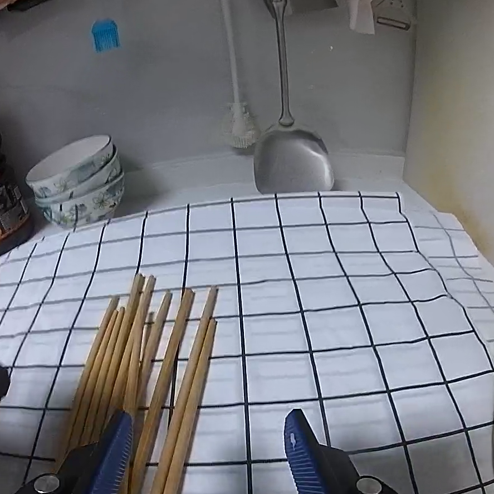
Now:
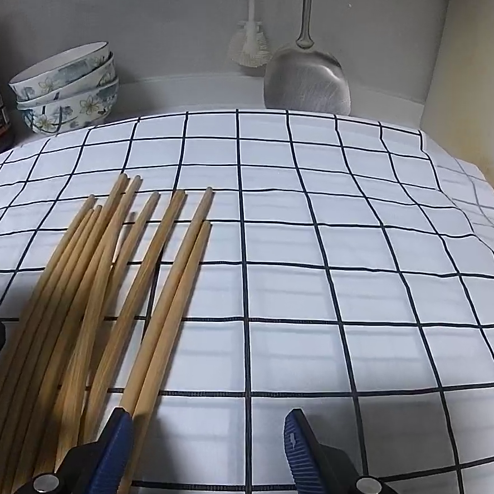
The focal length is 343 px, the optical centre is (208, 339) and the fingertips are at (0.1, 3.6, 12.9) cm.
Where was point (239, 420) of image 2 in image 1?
[243, 481]
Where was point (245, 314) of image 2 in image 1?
[245, 400]
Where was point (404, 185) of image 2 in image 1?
[383, 253]
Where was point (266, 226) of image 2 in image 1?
[261, 318]
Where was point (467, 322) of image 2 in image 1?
[433, 381]
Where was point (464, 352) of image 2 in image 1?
[429, 408]
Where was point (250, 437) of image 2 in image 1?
out of view
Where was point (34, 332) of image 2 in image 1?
[84, 420]
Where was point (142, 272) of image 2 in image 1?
[164, 368]
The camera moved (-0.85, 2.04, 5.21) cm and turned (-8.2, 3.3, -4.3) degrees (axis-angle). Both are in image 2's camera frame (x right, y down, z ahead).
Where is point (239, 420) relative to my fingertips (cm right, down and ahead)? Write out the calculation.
In image 1: (243, 481)
Lens distortion: small
Corrected for the turn = (243, 481) rotated by (8.2, -3.3, 4.3) degrees = (214, 427)
Disparity in x = 214 − 239 = -25 px
Pixels from centre = 214 − 208 = 6 px
Depth = (focal length × move right − pixels from centre × move ahead) ÷ disparity = (343 × (-0.85) − 6 × 5.21) ÷ (-25) = (-291.55 − 31.26) ÷ (-25) = -322.81 ÷ (-25) = 12.9 cm
Right of the camera = (x − centre x) × depth ÷ focal length = (239 − 208) × 12.9 ÷ 343 = 1.2 cm
Down from the camera = (y − centre y) × depth ÷ focal length = (420 − 339) × 12.9 ÷ 343 = 3.0 cm
From the fingertips = (right, down, depth) − fingertips = (1.2, 3.0, 12.9) − (0.1, 3.6, 12.9) = (1.1, -0.6, 0.0) cm
Would the fingertips close on that exact spot? yes
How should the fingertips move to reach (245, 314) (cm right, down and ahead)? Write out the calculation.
In image 1: (245, 400)
Lens distortion: small
Corrected for the turn = (245, 400) rotated by (8.2, -3.3, 4.3) degrees = (222, 352)
Disparity in y = 352 − 314 = 38 px
Pixels from centre = 352 − 339 = 13 px
Depth = (focal length × move down − pixels from centre × move ahead) ÷ disparity = (343 × 2.04 − 13 × 5.21) ÷ 38 = (699.72 − 67.73) ÷ 38 = 631.99 ÷ 38 = 16.6 cm
Right of the camera = (x − centre x) × depth ÷ focal length = (245 − 208) × 16.6 ÷ 343 = 1.8 cm
Down from the camera = (y − centre y) × depth ÷ focal length = (314 − 339) × 16.6 ÷ 343 = -1.2 cm
From the fingertips = (right, down, depth) − fingertips = (1.8, -1.2, 16.6) − (0.1, 3.6, 12.9) = (1.7, -4.8, 3.7) cm
Would the fingertips close on that exact spot? no
